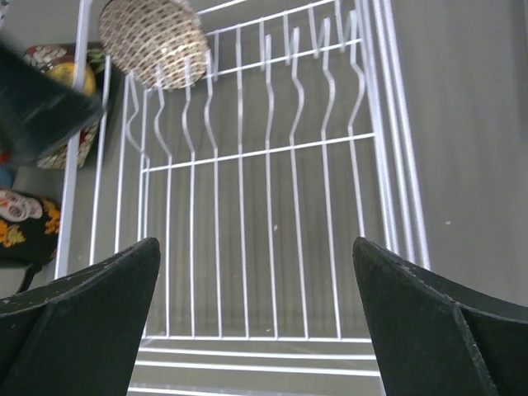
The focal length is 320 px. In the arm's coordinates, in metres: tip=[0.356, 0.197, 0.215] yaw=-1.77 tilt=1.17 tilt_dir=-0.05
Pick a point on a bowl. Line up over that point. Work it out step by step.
Bowl: pixel (153, 41)
Spot straight below the gripper: (320, 269)
Gap right in the picture: about -0.172 m
Gap up in the picture: about 0.257 m
Picture right, in the arm's axes = (cos(yaw), sin(yaw)) = (cos(-1.77), sin(-1.77)) = (-0.198, -0.980)
Picture up, in the arm's axes = (-sin(yaw), cos(yaw)) = (0.980, -0.198)
Move = gap right * picture right + gap up * picture up = -0.172 * (-0.198, -0.980) + 0.257 * (0.980, -0.198) = (0.286, 0.118) m
Target = tip + move = (0.356, 0.197) + (0.286, 0.118) = (0.642, 0.315) m
Length of the move = sqrt(0.286^2 + 0.118^2) = 0.309 m
Lined up before the move (within 0.02 m)? 0.309 >= 0.02, so no
